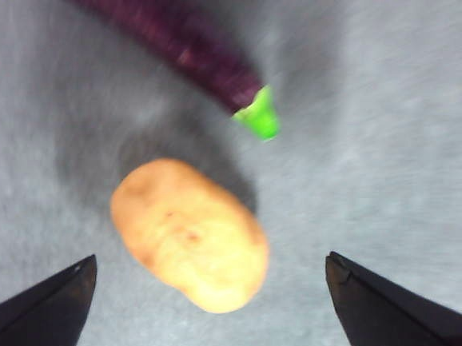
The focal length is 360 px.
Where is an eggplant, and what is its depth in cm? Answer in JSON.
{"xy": [177, 31], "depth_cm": 18.7}
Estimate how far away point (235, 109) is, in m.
0.21
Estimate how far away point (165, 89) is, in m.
0.22
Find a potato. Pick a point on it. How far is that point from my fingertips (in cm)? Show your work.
Where the fingertips would meet: at (212, 265), depth ≈ 13.3 cm
Potato: at (182, 225), depth ≈ 17.8 cm
Ahead = object depth - fingertip depth = 17.8 - 13.3 = 4.5 cm
Right of the fingertips ≈ -1.5 cm
Down from the fingertips ≈ -1.0 cm
Distance = √(ahead² + right² + down²) = √(4.5² + (-1.5)² + (-1.0)²) = 4.8 cm
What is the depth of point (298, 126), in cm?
24.0
